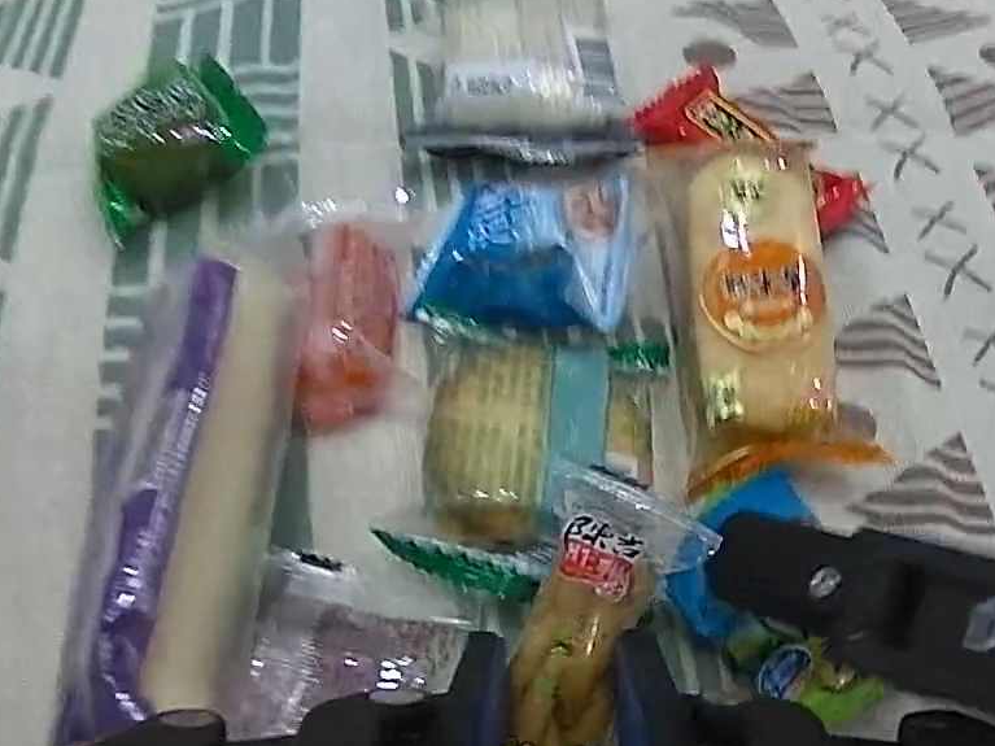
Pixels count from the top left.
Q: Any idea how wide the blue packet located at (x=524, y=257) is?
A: 36 mm.
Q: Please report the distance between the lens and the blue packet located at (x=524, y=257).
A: 221 mm.
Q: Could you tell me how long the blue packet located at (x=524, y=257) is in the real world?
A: 51 mm.
